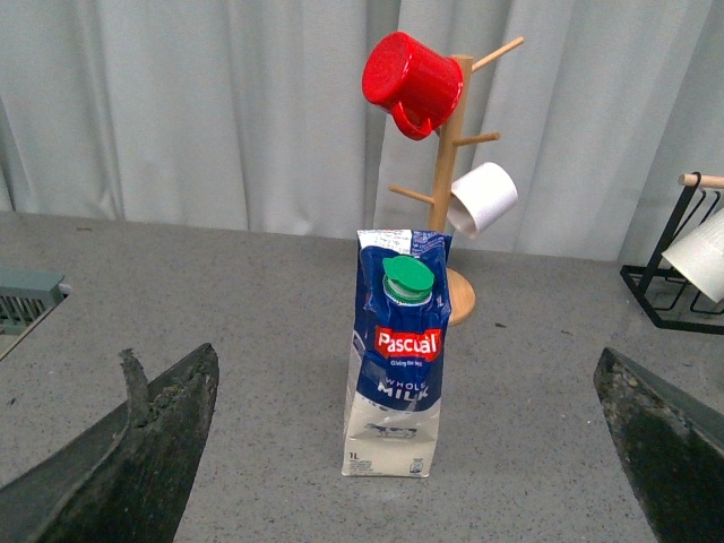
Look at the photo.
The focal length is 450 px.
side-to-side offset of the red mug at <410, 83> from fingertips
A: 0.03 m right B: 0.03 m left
A

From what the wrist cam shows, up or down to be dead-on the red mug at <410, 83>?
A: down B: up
B

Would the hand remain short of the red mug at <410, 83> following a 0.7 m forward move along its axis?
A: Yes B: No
B

